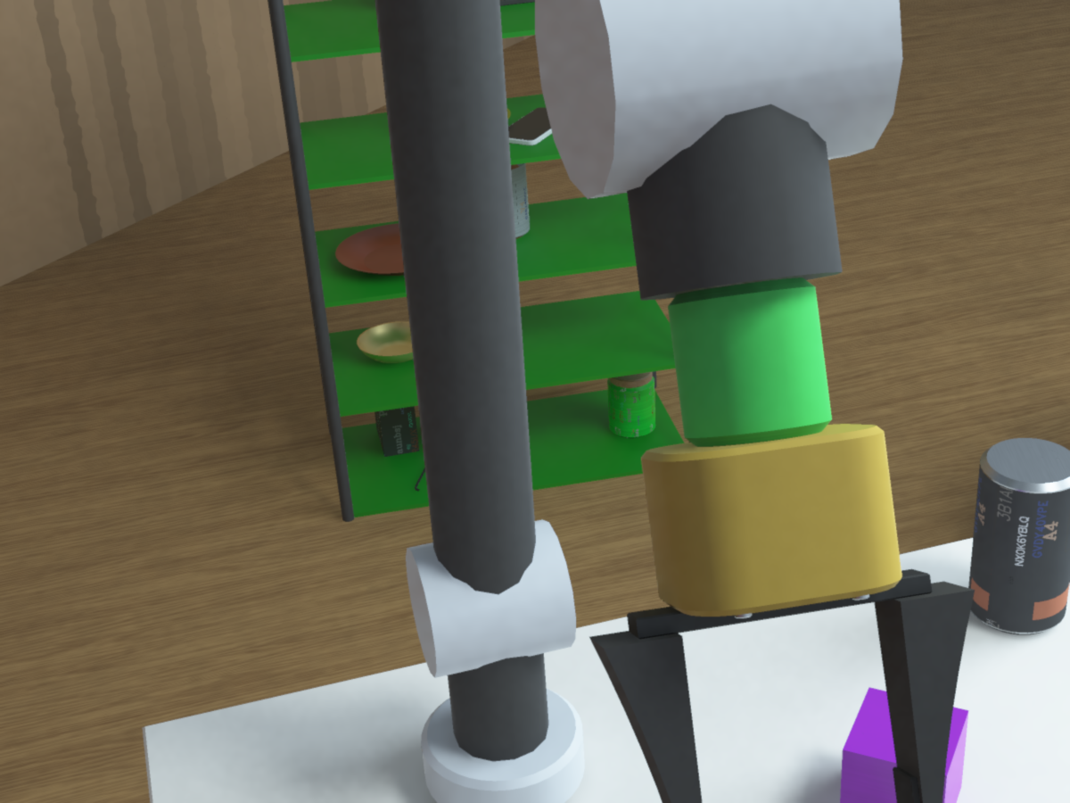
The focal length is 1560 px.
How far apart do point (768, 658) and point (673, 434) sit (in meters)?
1.66

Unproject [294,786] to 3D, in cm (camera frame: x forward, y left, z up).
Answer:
(97.9, 15.1, -24.1)

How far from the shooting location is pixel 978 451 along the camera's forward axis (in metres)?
2.62

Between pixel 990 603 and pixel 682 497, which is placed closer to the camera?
pixel 682 497

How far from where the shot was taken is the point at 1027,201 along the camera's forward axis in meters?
3.55

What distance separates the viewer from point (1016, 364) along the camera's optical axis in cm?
287.8

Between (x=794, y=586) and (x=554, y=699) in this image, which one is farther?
(x=554, y=699)

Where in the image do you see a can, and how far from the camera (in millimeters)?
(1022,536), 1026 millimeters

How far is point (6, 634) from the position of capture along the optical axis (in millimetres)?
2333

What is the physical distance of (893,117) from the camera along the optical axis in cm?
409.2

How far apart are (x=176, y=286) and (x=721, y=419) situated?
10.183ft

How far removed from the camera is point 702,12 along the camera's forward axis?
1.343ft

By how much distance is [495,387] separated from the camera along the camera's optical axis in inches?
32.14

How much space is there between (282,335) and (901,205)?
1443 millimetres

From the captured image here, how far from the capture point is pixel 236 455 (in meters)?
2.76

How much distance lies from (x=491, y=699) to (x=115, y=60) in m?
3.00

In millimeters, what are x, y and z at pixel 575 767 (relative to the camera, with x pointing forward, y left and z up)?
(949, -25, -222)

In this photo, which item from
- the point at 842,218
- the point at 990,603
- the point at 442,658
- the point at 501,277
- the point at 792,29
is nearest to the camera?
the point at 792,29
